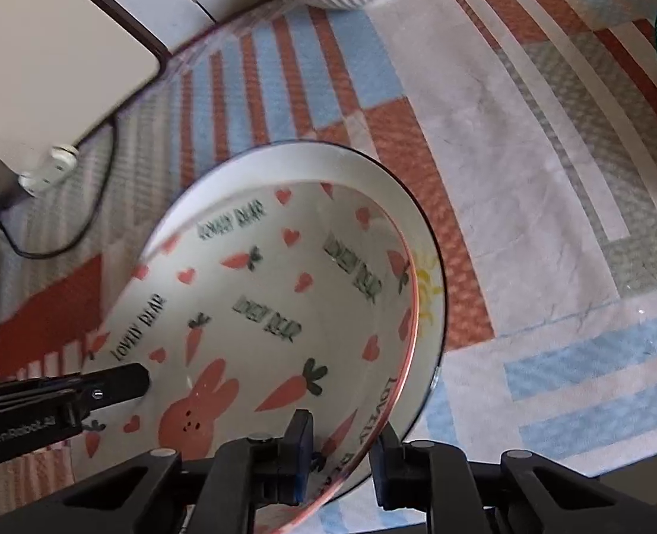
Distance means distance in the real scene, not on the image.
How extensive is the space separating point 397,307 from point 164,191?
243 mm

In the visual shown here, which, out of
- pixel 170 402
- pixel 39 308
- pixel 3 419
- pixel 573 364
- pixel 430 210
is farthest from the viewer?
pixel 39 308

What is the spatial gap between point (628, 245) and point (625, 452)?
100mm

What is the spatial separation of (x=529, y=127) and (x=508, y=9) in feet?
0.361

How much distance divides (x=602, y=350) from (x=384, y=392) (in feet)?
0.373

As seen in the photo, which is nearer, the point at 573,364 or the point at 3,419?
the point at 3,419

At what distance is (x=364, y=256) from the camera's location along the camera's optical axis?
0.189 m

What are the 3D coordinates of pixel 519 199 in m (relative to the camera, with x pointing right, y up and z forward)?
(0.098, 0.037, 0.213)

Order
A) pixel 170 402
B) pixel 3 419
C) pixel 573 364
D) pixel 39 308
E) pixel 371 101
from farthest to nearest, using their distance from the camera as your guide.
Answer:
pixel 39 308 → pixel 371 101 → pixel 170 402 → pixel 573 364 → pixel 3 419

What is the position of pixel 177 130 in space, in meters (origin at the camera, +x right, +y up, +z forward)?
(-0.128, 0.119, 0.353)

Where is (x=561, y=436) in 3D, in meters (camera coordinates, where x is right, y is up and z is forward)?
(0.106, -0.074, 0.170)

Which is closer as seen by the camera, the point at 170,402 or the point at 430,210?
the point at 170,402

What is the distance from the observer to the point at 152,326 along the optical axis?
0.234 m

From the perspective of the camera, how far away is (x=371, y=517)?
0.636 feet

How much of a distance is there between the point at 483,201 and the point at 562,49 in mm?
126

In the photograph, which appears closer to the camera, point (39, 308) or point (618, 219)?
point (618, 219)

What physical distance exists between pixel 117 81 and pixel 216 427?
35.6cm

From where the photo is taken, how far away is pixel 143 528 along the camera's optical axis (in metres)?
0.059

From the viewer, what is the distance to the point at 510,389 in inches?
7.35

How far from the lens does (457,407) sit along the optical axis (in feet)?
0.639

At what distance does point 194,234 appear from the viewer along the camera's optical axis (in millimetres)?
243

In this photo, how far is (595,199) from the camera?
0.195 metres

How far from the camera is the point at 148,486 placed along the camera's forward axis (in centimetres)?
7.0
